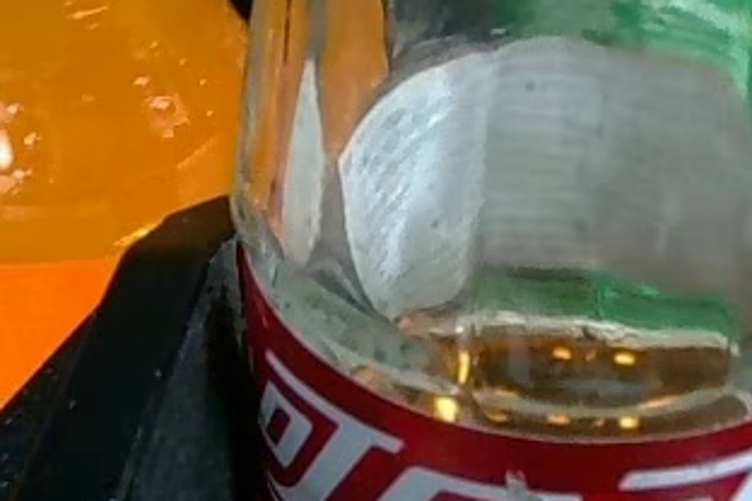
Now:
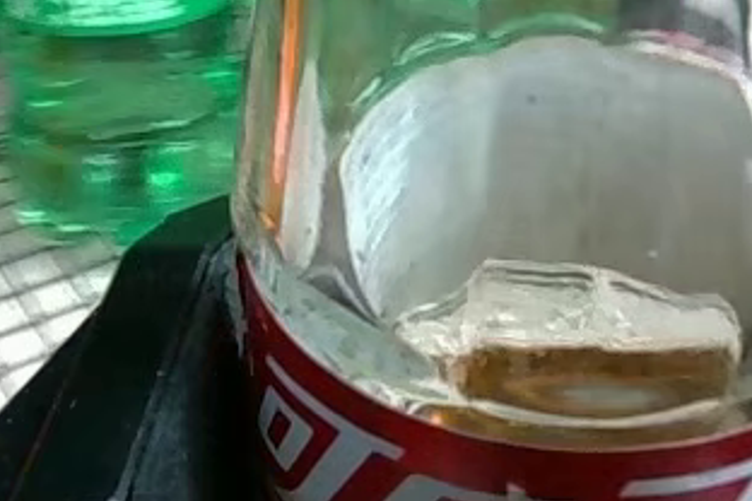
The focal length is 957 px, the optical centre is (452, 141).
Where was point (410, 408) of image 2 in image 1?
moved
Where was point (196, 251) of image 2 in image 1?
on the gripper
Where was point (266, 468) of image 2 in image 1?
on the gripper
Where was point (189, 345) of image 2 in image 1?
on the gripper
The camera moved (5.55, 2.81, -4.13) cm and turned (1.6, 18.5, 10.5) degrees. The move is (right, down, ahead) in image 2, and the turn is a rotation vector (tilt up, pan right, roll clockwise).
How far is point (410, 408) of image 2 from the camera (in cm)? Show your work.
In image 1: it moved, so can't triangulate
Estimated depth: about 6.0 cm
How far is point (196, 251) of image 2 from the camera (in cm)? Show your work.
In image 1: it moves with the camera, so can't triangulate
Estimated depth: about 7.6 cm
